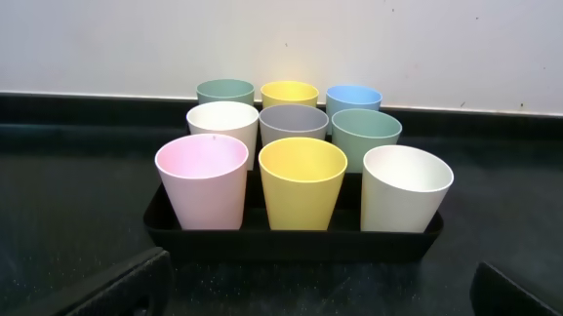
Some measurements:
From the camera's view, which side of the sage-green cup seen at (366, 127) faces away from the pale pink cup seen at (203, 180), right or left, so a sideways reach there won't hit the pale pink cup seen at (203, 180)?
a: left
b: right
-> b
Towing the pale pink cup seen at (203, 180) and the grey cup seen at (292, 123) away from the lens together, is the grey cup seen at (292, 123) the trailing one?
a: no
b: yes
-> a
If an ultrasonic sensor beside the lens pinged both, which echo would return last: the pale pink cup seen at (203, 180) or the grey cup seen at (292, 123)?
a: the grey cup
b: the pale pink cup
-> a
